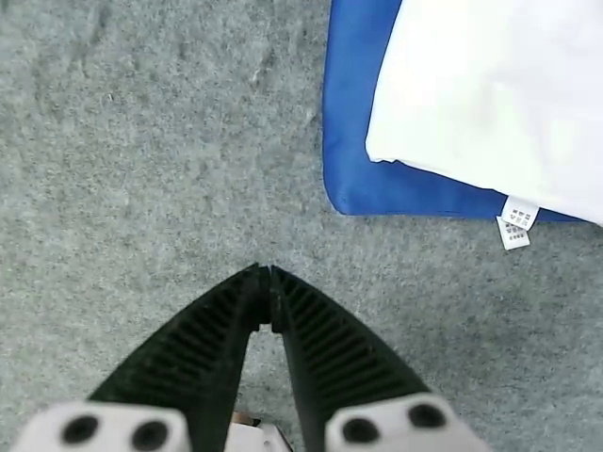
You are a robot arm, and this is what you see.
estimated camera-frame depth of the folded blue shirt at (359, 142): 8 in.
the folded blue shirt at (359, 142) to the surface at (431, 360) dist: 6 in.
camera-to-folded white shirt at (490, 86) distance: 7 in.
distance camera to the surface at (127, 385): 3 in.
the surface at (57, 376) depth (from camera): 11 in.
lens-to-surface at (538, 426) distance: 12 in.
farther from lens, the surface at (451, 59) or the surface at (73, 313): The surface at (73, 313).
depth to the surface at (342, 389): 3 in.
